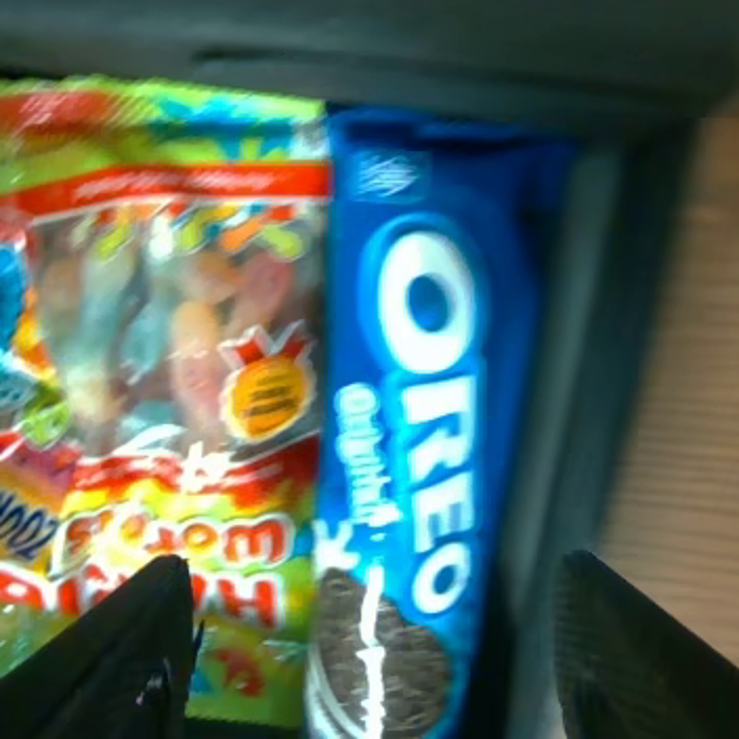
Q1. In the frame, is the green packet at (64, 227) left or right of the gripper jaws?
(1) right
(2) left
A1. (2) left

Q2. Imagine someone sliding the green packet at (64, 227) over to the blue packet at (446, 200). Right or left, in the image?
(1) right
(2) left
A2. (1) right

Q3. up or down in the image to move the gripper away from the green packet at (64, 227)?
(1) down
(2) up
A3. (1) down

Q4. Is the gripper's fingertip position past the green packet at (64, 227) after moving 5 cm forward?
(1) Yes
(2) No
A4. (2) No

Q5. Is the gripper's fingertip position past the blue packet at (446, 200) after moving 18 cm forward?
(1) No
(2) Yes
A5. (2) Yes

